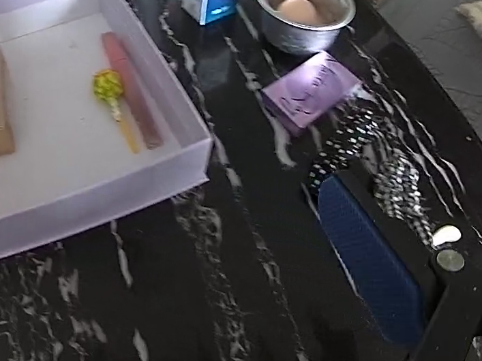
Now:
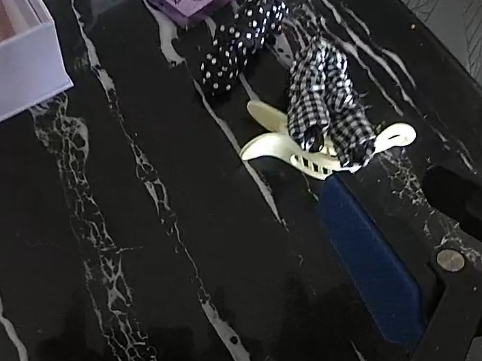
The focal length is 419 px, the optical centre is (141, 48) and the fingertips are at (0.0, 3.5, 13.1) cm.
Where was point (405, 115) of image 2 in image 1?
[454, 216]
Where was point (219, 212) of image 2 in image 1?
[315, 287]
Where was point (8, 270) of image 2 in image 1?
[152, 327]
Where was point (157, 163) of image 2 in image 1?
[272, 247]
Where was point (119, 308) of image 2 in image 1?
[239, 356]
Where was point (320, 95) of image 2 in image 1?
[398, 205]
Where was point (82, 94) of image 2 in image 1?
[214, 187]
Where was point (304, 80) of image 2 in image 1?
[387, 191]
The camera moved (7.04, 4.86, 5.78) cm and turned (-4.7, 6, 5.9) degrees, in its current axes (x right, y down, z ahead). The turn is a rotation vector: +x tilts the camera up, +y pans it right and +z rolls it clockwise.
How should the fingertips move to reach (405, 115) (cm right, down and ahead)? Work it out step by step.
Match in image 1: (454, 216)
Lens distortion: too large to triangulate
Estimated depth ≈ 24.4 cm
Right of the camera ≈ 18.2 cm
Down from the camera ≈ 4.6 cm
Offset = (right, down, depth) - fingertips = (18.2, 4.6, 24.4) - (0.0, 3.5, 13.1) = (18.2, 1.1, 11.3) cm
Would closing now pinch that exact spot? no
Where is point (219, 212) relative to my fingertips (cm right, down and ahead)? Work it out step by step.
Match in image 1: (315, 287)
Lens distortion: too large to triangulate
Estimated depth ≈ 21.0 cm
Right of the camera ≈ 4.2 cm
Down from the camera ≈ 8.8 cm
Offset = (right, down, depth) - fingertips = (4.2, 8.8, 21.0) - (0.0, 3.5, 13.1) = (4.2, 5.3, 7.9) cm
Would closing now pinch that exact spot? no
